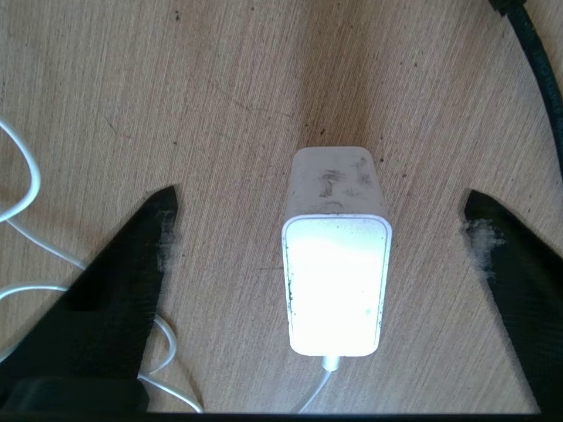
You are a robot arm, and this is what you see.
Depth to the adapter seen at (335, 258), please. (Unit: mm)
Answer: 97 millimetres
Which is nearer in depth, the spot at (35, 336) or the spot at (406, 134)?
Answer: The spot at (35, 336)
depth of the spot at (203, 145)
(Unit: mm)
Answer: 151 millimetres
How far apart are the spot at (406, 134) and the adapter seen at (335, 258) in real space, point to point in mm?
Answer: 69 millimetres
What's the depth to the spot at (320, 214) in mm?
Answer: 93 millimetres
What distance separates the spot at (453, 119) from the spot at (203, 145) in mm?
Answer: 94 millimetres
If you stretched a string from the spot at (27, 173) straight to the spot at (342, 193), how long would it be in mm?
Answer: 140 millimetres
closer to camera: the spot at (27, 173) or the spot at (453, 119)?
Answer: The spot at (453, 119)
